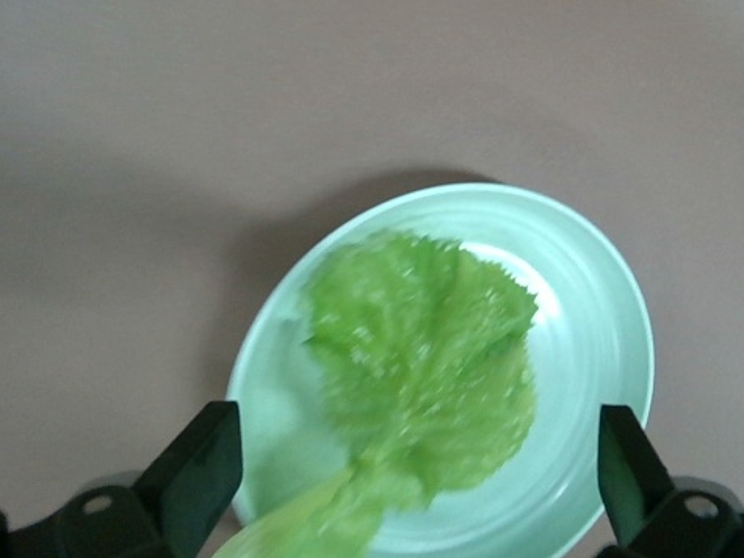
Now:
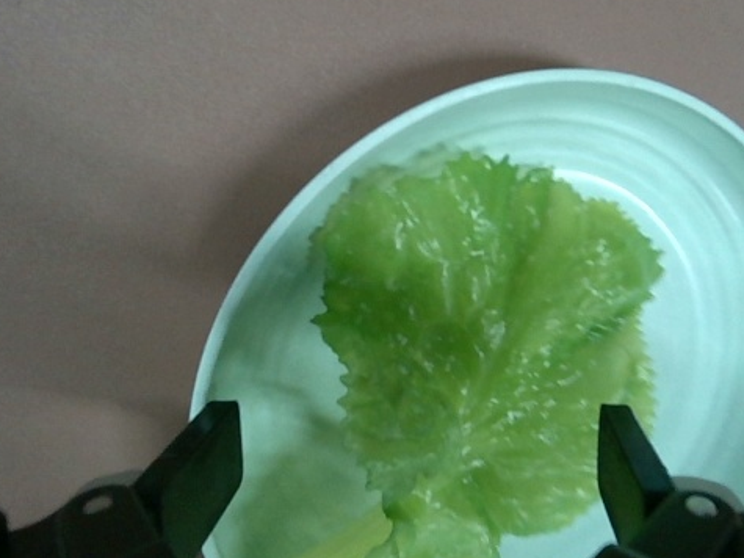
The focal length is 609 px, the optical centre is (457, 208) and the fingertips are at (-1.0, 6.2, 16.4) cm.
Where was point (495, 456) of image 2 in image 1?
[426, 435]
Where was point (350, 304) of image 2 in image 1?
[327, 332]
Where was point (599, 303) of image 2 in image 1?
[490, 328]
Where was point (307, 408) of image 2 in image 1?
[301, 398]
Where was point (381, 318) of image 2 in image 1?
[347, 341]
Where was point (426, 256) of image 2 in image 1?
[374, 301]
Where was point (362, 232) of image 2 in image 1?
[332, 288]
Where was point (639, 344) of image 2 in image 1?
[523, 357]
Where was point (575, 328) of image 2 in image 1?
[476, 346]
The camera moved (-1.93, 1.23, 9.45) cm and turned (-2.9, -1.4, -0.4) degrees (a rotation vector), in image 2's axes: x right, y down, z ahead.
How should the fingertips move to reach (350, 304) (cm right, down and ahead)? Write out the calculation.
In image 1: (327, 332)
Lens distortion: small
Without the rotation = (327, 332) rotated by (2.9, 1.4, 0.4) degrees = (343, 299)
Shift in x = 343 - 350 = -7 px, too small to triangulate
Depth ~ 16.1 cm
Right of the camera = (x - centre x) * depth / focal length = (350 - 457) * 16.1 / 609 = -2.8 cm
Down from the camera = (y - centre y) * depth / focal length = (304 - 208) * 16.1 / 609 = 2.5 cm
Offset = (right, down, depth) - fingertips = (-2.8, 2.5, 16.1) - (-1.0, 6.2, 16.4) = (-1.8, -3.7, -0.3) cm
Would the fingertips close on that exact spot? no
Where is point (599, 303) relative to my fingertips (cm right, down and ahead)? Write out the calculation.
In image 1: (490, 328)
Lens distortion: small
Without the rotation = (490, 328) rotated by (2.9, 1.4, 0.4) degrees = (504, 297)
Shift in x = 504 - 599 = -95 px
Pixels from centre = 504 - 457 = 47 px
Depth = (focal length * move right - pixels from centre * move ahead) / shift = (609 * (-1.93) - 47 * 9.45) / (-95) = (-1175.37 - 444.15) / (-95) = -1619.52 / (-95) = 17.0 cm
Right of the camera = (x - centre x) * depth / focal length = (599 - 457) * 17.0 / 609 = 4.0 cm
Down from the camera = (y - centre y) * depth / focal length = (303 - 208) * 17.0 / 609 = 2.7 cm
Offset = (right, down, depth) - fingertips = (4.0, 2.7, 17.0) - (-1.0, 6.2, 16.4) = (5.0, -3.5, 0.6) cm
Would the fingertips close on that exact spot? no
